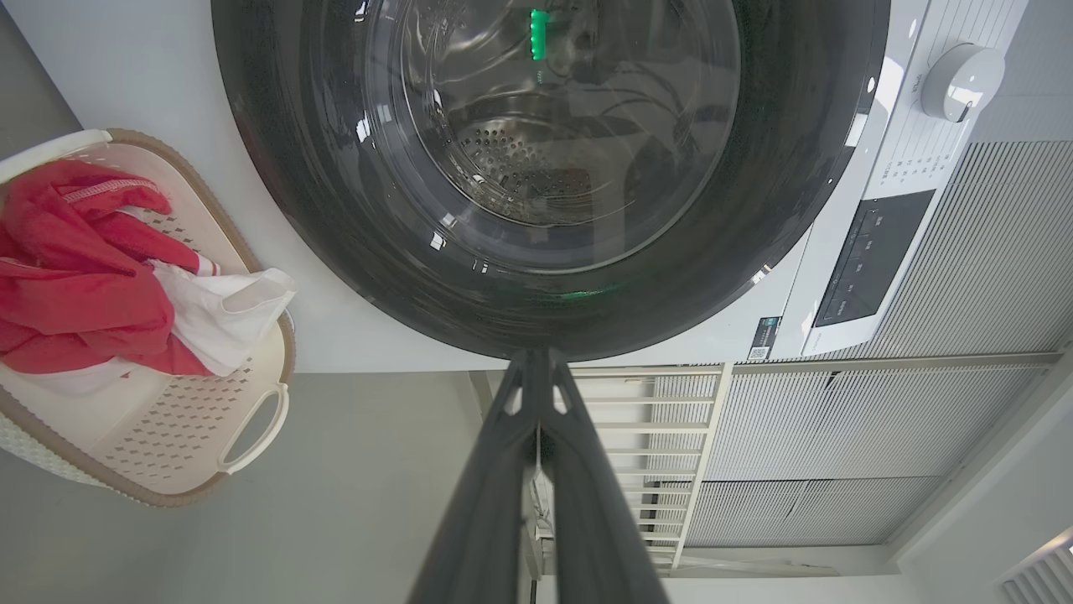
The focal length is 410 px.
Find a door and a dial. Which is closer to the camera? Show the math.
Door: at (318, 209), depth ≈ 36.9 cm
Dial: at (963, 80), depth ≈ 30.6 cm
Comparison: 30.6 < 36.9
Answer: dial
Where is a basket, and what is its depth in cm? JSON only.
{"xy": [126, 437], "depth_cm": 40.6}
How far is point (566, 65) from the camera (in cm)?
34.9
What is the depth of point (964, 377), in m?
1.685
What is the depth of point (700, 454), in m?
2.012
